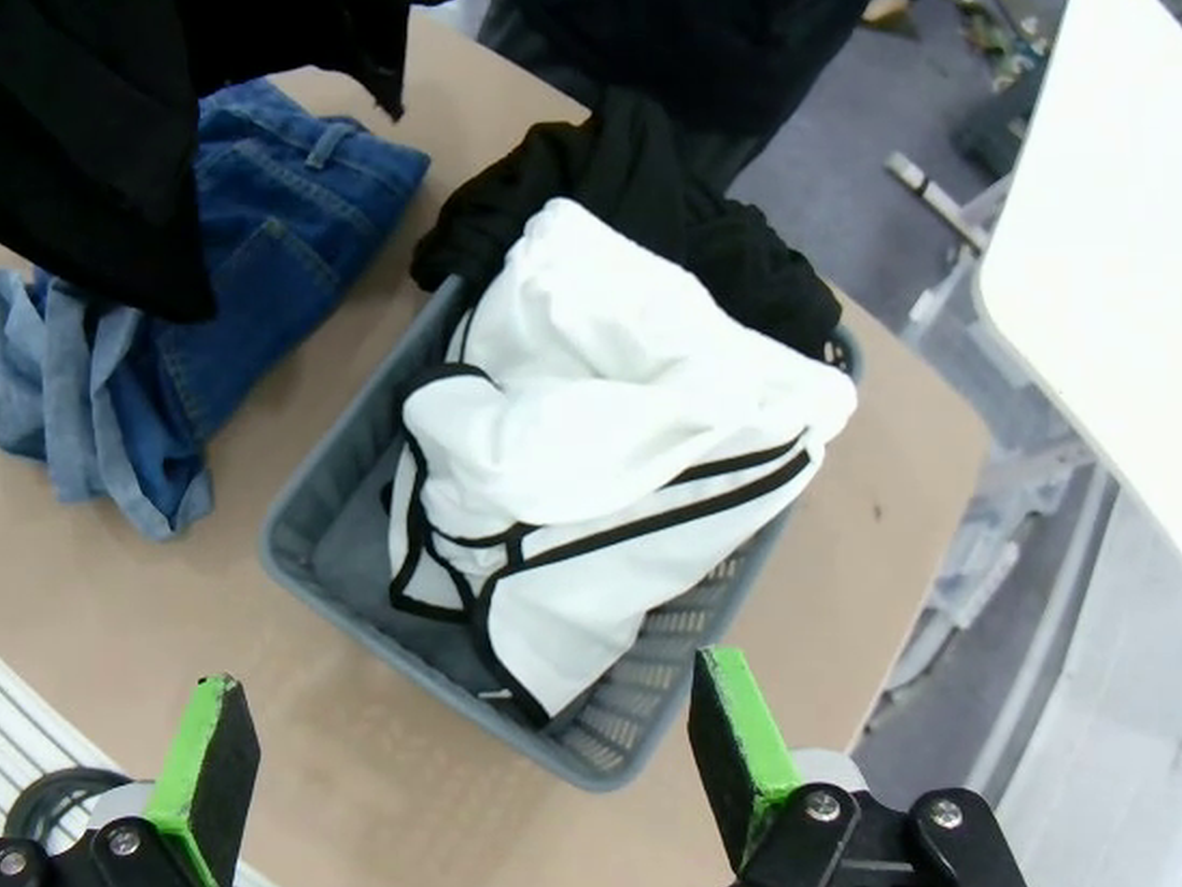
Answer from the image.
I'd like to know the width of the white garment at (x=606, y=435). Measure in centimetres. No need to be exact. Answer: I'd say 18 centimetres.
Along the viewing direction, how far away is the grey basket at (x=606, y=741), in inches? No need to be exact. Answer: The grey basket at (x=606, y=741) sits about 16 inches away.
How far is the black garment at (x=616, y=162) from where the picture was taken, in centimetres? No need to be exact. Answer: I'd estimate 41 centimetres.
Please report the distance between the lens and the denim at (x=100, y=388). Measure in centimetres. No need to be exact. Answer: 41 centimetres from the camera.
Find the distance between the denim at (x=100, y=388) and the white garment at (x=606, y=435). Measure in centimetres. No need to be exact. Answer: approx 29 centimetres
